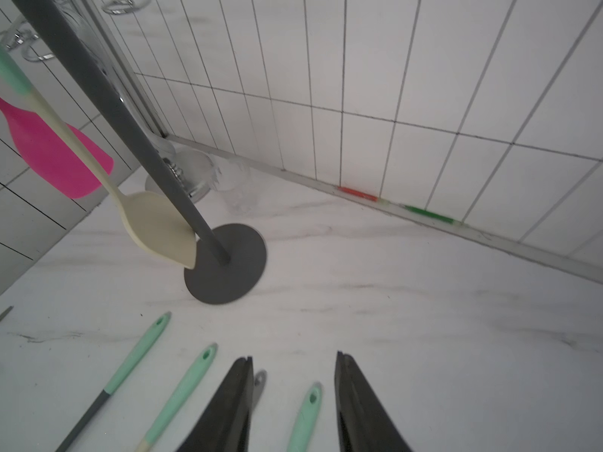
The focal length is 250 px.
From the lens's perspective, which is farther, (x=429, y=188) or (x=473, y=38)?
(x=429, y=188)

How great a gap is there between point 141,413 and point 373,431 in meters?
0.377

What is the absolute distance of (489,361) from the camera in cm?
30.5

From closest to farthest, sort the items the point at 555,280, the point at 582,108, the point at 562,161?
the point at 582,108 → the point at 562,161 → the point at 555,280

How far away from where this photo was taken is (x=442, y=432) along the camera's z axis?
0.275 meters

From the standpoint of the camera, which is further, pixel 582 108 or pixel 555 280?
pixel 555 280

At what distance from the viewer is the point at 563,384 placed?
0.942ft

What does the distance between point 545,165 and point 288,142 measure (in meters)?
0.364

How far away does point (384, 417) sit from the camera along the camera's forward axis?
0.067 meters

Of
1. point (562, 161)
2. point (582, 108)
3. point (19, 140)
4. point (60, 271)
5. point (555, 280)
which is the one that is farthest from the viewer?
point (60, 271)

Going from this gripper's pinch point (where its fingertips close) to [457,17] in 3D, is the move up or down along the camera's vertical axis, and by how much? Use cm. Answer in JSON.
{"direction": "up", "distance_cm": 23.4}

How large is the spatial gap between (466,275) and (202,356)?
37.9cm

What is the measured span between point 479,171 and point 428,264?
13.3 cm

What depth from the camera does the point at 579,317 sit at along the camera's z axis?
1.055 feet

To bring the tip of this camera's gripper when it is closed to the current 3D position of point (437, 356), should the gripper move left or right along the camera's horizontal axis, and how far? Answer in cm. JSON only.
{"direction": "right", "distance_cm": 16.8}

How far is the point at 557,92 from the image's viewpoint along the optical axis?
9.79 inches

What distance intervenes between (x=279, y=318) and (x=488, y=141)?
335 millimetres

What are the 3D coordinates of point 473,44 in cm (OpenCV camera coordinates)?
(16.6, -16.4, 25.2)

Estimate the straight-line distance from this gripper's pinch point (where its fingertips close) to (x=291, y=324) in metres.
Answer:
0.269

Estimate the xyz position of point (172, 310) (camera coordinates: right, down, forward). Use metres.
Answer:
(-0.201, 0.122, 0.382)

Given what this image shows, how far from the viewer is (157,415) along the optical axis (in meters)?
0.309

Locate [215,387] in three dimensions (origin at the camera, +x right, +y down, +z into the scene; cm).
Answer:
(-11.1, 19.3, 31.9)

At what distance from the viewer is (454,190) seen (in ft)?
1.218

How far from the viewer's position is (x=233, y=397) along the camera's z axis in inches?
2.82

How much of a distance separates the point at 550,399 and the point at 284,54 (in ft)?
1.650

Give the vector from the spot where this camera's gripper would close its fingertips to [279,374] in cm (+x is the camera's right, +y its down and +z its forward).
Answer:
(-2.6, 12.5, 22.5)

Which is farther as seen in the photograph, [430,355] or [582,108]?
[430,355]
